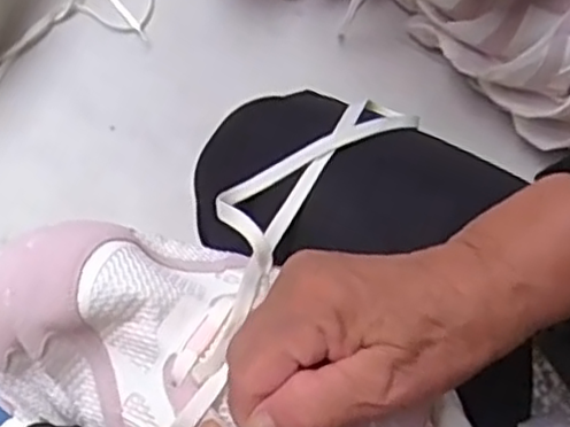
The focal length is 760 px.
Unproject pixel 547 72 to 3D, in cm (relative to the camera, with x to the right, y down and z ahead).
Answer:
(25.5, -13.8, 77.8)

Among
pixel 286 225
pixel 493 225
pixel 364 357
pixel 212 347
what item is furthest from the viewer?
pixel 286 225

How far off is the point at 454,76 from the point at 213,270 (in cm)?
55.6

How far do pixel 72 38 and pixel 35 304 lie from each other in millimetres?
599

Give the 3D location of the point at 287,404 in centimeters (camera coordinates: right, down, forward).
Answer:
(0.1, 6.7, 26.9)

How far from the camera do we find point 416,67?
88.0cm

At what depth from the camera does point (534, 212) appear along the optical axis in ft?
0.937

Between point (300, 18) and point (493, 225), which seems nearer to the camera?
point (493, 225)

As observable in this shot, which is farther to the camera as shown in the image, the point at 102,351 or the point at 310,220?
the point at 310,220

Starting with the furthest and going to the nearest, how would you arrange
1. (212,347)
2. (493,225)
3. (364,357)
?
(212,347)
(493,225)
(364,357)

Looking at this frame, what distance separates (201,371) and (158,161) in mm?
526

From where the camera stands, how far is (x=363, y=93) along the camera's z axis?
0.901 m

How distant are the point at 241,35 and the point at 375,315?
664 mm

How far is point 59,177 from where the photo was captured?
0.802 m

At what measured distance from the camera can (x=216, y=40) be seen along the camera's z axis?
87.4 centimetres

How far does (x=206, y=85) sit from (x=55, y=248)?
556mm

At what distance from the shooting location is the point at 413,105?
87.9cm

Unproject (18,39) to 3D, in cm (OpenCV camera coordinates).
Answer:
(-30.0, -19.7, 83.5)

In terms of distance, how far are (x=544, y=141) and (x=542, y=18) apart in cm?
12.9

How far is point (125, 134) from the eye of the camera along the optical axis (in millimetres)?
825

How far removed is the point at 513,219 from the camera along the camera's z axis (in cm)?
28.7

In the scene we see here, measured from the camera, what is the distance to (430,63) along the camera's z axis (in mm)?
873

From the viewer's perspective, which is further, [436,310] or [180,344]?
[180,344]
